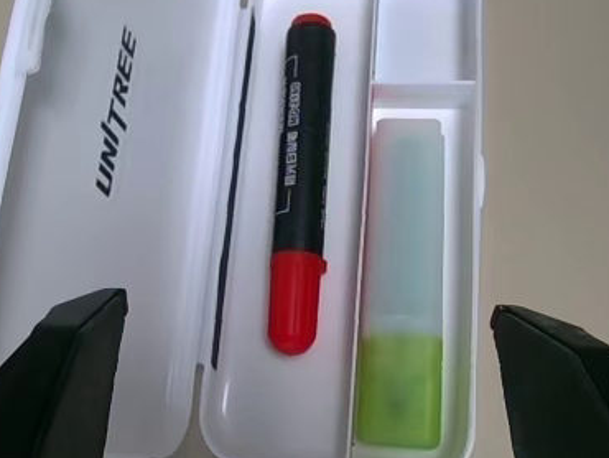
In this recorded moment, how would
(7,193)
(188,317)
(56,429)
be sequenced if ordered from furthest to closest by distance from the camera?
(188,317)
(7,193)
(56,429)

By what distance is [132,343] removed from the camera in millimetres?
188

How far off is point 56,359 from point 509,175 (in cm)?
18.3

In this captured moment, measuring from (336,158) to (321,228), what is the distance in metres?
0.030

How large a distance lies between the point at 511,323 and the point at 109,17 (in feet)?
0.487

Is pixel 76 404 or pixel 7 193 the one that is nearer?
pixel 76 404

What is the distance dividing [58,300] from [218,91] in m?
0.107

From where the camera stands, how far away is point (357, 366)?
207mm

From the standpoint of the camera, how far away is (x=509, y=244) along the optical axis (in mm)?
225

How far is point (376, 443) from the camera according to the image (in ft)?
0.648

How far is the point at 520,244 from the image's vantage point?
0.738ft

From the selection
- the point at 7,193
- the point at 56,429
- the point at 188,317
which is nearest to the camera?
the point at 56,429

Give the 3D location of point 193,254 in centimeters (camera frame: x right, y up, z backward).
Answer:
(-3.8, -0.9, -21.8)

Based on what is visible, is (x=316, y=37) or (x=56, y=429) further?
(x=316, y=37)

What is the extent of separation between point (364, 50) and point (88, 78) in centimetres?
11.1

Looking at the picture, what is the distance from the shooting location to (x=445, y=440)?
201 mm

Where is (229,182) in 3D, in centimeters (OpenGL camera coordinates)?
(-2.7, 1.6, -23.2)

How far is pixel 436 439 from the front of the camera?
0.645 feet

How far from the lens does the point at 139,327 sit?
192mm

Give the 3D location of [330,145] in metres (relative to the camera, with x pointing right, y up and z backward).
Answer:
(0.009, 0.030, -0.242)

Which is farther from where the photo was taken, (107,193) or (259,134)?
(259,134)

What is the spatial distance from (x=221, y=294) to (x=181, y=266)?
0.017 meters

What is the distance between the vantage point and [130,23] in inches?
8.10
